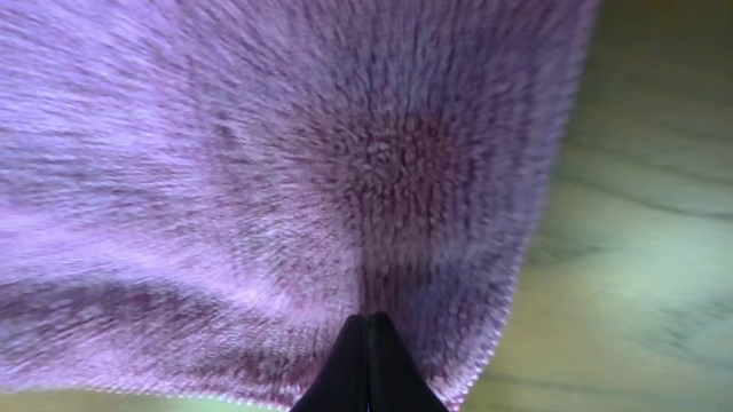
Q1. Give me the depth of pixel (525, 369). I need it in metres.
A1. Around 0.134 m

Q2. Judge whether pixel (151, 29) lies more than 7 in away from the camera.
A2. No

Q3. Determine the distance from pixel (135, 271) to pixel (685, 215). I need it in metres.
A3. Around 0.149 m

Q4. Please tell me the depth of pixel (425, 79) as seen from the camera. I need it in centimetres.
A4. Around 7.7 cm

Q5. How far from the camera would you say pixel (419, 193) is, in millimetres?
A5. Around 90 mm

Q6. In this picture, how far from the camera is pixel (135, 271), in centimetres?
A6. Around 9.8 cm

